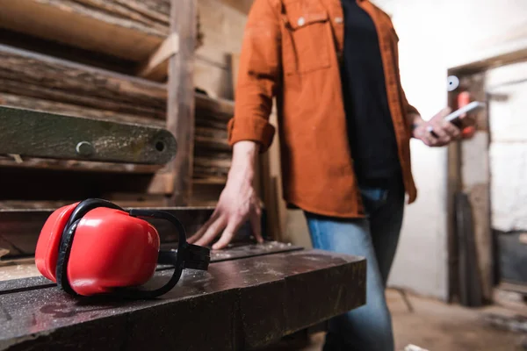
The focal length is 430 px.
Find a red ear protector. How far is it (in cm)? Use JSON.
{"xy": [111, 250], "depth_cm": 30.1}
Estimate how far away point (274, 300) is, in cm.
37.4
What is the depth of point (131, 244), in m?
0.309
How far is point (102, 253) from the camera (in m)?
0.299
